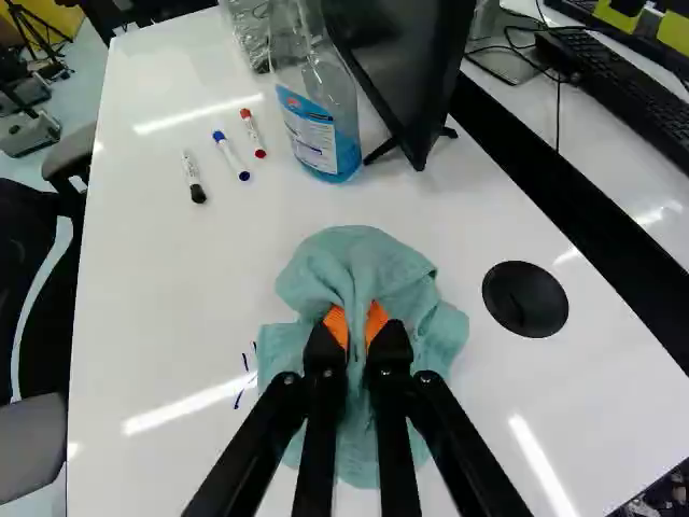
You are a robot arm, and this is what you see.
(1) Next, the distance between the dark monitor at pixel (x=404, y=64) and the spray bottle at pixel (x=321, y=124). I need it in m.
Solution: 0.106 m
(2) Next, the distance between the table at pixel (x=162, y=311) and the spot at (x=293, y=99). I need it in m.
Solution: 0.289 m
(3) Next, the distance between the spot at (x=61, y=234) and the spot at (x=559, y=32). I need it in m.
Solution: 1.149 m
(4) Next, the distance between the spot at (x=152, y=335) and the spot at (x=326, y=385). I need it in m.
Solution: 0.279 m
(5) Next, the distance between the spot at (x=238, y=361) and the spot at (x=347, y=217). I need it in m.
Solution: 0.217 m
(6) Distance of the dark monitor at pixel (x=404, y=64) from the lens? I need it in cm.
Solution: 26.6 cm
